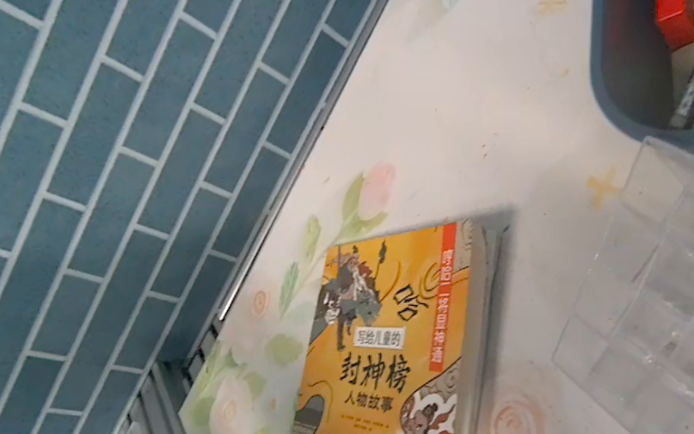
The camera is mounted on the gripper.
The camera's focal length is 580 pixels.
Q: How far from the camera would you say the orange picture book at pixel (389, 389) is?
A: 36.4 cm
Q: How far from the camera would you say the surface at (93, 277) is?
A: 58.9 cm
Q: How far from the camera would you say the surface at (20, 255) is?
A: 55.1 cm
